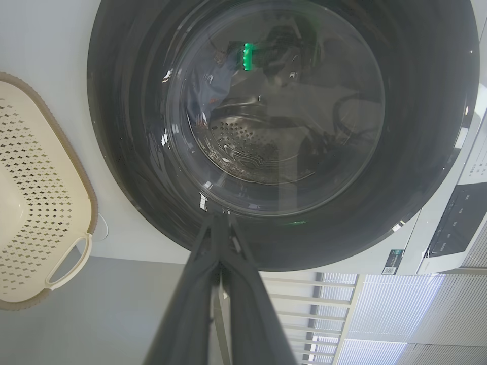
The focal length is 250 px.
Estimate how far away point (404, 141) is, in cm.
29.3
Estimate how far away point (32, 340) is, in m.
0.445
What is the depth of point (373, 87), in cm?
29.6
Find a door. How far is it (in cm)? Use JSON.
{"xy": [131, 152], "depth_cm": 34.2}
